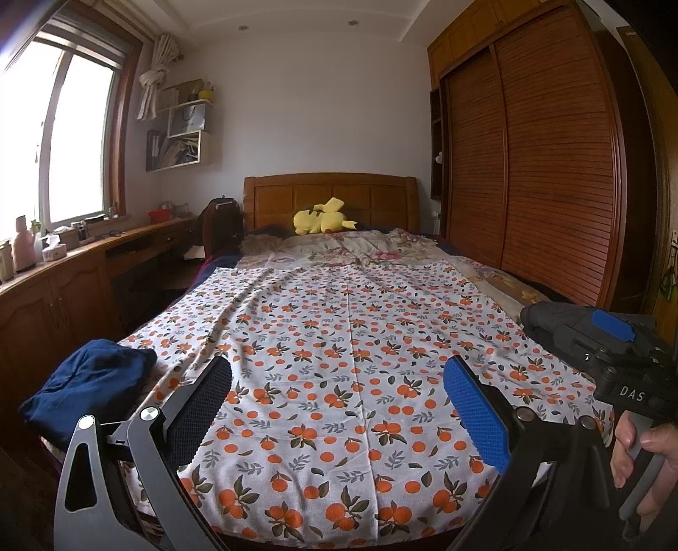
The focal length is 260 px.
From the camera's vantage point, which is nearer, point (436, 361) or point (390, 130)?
point (436, 361)

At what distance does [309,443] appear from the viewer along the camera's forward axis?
34.8 centimetres

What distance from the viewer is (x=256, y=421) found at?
0.390 metres

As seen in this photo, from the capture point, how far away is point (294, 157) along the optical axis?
2.023m

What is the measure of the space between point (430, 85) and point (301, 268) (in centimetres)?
220.8

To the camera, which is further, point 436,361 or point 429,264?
point 429,264

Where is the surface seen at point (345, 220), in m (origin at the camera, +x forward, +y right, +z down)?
(1.925, 0.063, -0.489)

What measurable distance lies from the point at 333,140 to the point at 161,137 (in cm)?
154.2

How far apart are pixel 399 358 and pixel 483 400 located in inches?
20.57

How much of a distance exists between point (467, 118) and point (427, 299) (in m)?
1.373

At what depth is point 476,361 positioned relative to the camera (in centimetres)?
54.4

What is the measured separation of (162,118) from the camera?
1.567m

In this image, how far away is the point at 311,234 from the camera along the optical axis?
1882 mm

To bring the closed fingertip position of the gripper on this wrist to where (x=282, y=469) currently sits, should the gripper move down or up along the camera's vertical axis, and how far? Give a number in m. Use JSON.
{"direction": "down", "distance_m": 0.221}

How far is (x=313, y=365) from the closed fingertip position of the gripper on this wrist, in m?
0.455

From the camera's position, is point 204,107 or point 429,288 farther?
point 204,107

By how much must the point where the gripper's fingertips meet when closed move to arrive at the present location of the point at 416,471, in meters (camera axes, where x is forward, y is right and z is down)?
(0.151, 0.110, 0.224)

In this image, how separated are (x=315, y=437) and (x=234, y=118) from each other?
2.423 m

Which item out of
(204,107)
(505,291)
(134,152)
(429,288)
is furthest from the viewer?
(204,107)

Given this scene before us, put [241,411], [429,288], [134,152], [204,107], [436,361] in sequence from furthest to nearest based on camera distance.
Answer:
[204,107], [134,152], [429,288], [436,361], [241,411]

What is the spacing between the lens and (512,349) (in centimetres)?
56.6

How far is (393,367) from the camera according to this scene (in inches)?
21.26

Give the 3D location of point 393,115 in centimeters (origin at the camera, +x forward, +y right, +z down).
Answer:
(195.1, 50.6, -153.1)

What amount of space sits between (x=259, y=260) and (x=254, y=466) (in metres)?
1.265

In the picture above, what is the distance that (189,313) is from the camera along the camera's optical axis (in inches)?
30.86

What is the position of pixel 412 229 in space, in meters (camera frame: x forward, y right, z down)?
(2.158, 0.654, -0.481)

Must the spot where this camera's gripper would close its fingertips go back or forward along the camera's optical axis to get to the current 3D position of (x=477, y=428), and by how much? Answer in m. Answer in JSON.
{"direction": "back", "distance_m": 0.053}
